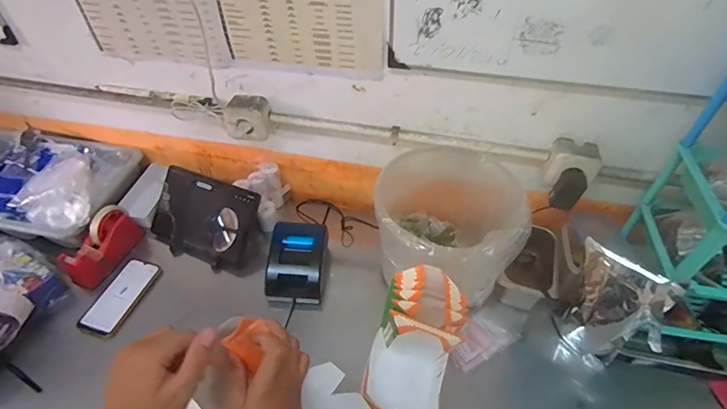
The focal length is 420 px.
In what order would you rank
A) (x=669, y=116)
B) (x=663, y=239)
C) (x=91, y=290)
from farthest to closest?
(x=91, y=290)
(x=663, y=239)
(x=669, y=116)

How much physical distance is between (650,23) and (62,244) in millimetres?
1139

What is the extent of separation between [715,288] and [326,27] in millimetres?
758

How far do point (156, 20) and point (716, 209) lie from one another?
971 mm

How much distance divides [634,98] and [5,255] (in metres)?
1.24

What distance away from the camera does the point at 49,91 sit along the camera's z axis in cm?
99.2

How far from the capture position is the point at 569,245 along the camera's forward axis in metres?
0.82

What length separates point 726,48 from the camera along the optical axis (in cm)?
59.5

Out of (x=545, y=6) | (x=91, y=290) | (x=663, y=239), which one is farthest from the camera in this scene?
(x=91, y=290)

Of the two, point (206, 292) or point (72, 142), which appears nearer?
point (206, 292)

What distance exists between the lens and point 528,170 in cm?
81.2

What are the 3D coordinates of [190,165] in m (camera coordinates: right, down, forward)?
(-0.436, -0.099, 1.051)

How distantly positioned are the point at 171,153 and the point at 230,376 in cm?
72.4

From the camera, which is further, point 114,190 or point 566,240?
point 114,190

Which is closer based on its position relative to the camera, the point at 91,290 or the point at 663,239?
the point at 663,239

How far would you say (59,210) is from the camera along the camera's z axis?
0.91m

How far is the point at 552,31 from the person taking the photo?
0.63m

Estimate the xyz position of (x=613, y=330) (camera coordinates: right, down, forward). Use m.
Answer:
(0.431, 0.218, 0.719)

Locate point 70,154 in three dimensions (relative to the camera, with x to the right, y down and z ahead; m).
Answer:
(-0.738, -0.126, 1.051)

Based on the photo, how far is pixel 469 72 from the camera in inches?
27.90

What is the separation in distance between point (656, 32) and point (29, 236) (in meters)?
1.22

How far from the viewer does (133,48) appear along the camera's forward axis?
81.8 centimetres

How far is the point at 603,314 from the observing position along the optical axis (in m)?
0.73
